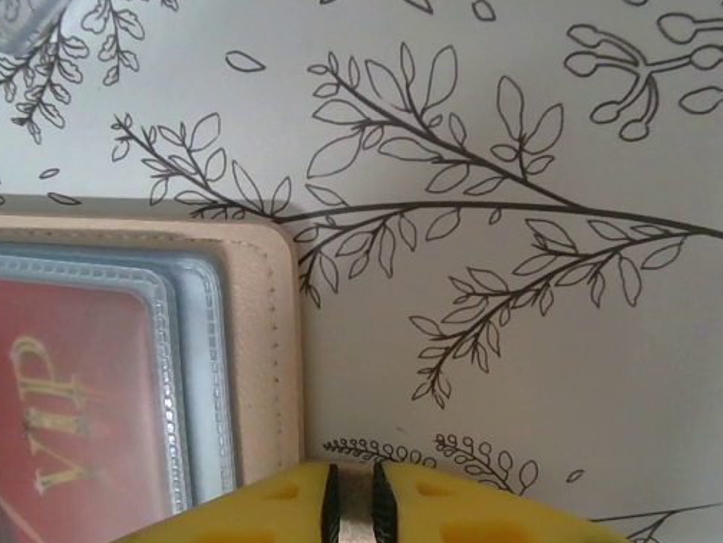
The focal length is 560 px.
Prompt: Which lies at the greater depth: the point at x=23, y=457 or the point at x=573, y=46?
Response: point at x=23, y=457

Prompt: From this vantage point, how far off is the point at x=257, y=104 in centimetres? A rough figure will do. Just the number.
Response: 8

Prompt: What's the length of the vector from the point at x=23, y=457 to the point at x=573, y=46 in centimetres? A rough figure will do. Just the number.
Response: 11

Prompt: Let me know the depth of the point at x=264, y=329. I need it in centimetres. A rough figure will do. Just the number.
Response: 9

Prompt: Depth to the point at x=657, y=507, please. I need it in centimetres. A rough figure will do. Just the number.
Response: 9

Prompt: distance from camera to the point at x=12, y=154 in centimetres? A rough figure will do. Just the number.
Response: 9

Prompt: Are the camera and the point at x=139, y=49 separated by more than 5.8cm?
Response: yes

